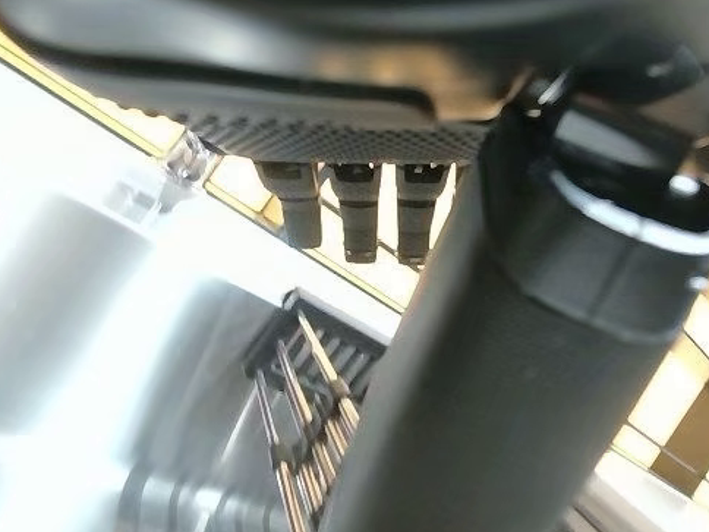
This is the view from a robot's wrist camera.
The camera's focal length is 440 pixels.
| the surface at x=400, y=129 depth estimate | 66 mm |
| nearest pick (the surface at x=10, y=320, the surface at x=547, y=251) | the surface at x=547, y=251 |
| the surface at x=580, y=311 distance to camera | 50 mm |
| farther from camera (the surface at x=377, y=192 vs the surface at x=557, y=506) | the surface at x=377, y=192 |
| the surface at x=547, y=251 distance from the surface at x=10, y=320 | 402 mm |
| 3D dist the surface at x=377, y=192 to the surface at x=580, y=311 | 92 mm |
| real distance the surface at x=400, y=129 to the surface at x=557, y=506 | 63 mm |
